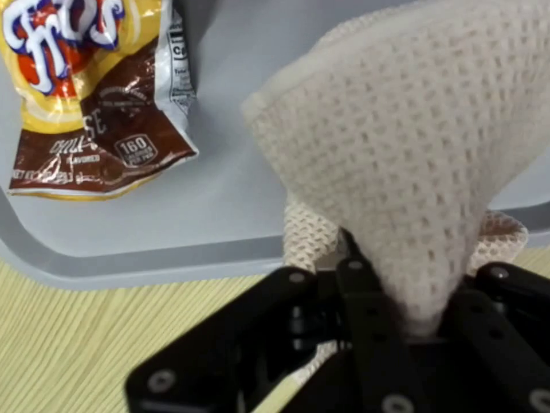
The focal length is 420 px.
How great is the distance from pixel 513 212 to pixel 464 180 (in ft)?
0.565

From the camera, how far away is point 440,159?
10.9 centimetres

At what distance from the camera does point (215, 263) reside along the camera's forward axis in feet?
0.939

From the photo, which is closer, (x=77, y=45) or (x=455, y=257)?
(x=455, y=257)

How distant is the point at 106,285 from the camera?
306 millimetres

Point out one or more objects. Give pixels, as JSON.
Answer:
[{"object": "beige waffle-weave cloth", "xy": [398, 132]}]

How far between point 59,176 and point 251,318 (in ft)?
0.585

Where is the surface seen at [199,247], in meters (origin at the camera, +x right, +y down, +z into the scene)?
(-0.053, 0.029, 0.295)

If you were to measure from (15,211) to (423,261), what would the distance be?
0.963 feet

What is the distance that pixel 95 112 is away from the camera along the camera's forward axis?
0.208m

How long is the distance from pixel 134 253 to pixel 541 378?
276mm

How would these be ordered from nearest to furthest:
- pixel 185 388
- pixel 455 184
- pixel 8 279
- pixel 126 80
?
1. pixel 185 388
2. pixel 455 184
3. pixel 126 80
4. pixel 8 279

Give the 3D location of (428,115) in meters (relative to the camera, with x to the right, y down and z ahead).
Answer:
(0.041, -0.024, 0.108)

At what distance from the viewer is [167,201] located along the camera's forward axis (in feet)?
0.927

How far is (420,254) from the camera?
112 mm

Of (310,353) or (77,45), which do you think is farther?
(77,45)

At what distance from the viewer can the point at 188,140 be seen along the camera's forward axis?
0.207 m

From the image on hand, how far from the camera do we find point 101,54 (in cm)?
21.3
